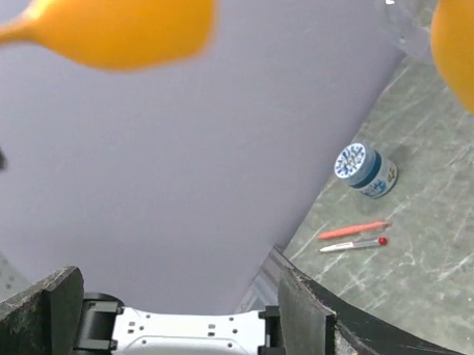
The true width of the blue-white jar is 61 mm.
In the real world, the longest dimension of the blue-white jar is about 91 mm.
